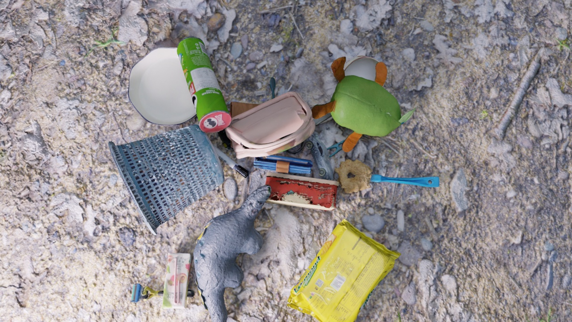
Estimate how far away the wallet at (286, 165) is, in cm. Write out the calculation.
Edges: (253, 161), (311, 168)
Real size across the line of sight ≈ 13.6 cm
Apparent size = √((311 - 253)² + (168 - 161)²) = 58 px
Focal length ≈ 410 px
Distance from the camera = focal length × real size / apparent size = 410 × 13.6 / 58 = 96.1 cm
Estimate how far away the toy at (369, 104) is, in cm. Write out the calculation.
Edges: (335, 59), (384, 136)
Real size across the line of sight ≈ 21.3 cm
Apparent size = √((384 - 335)² + (136 - 59)²) = 91 px
Distance from the camera = focal length × real size / apparent size = 410 × 21.3 / 91 = 96.0 cm
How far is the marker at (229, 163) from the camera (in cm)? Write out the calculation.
Edges: (214, 150), (248, 175)
Real size across the line of sight ≈ 10.4 cm
Apparent size = √((248 - 214)² + (175 - 150)²) = 42 px
Distance from the camera = focal length × real size / apparent size = 410 × 10.4 / 42 = 101.5 cm
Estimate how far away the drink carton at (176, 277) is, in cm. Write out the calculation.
Edges: (179, 253), (173, 308)
Real size across the line of sight ≈ 12.8 cm
Apparent size = √((179 - 173)² + (308 - 253)²) = 55 px
Distance from the camera = focal length × real size / apparent size = 410 × 12.8 / 55 = 95.4 cm
